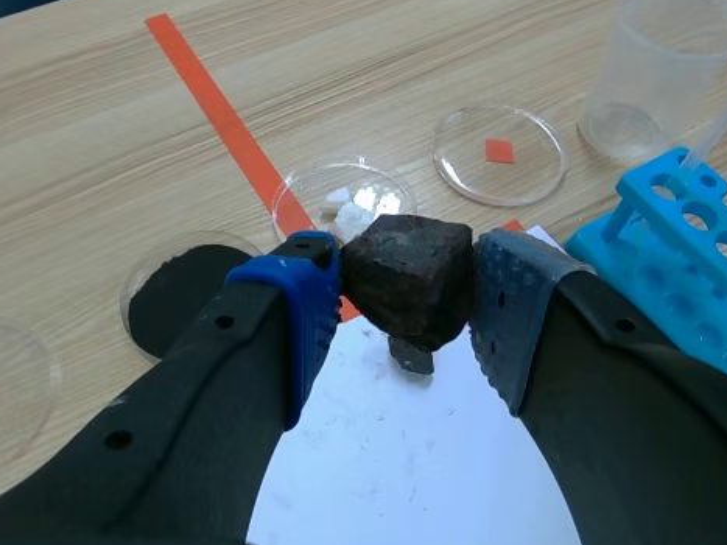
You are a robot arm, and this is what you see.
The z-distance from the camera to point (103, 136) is 16.7 inches.
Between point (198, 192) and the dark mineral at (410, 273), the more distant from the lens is point (198, 192).
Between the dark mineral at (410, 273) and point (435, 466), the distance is 8.0 inches.
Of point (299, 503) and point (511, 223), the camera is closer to point (299, 503).
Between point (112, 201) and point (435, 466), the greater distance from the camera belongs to point (112, 201).
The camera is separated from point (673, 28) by 16.0 inches.
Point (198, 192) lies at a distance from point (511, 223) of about 8.1 inches.
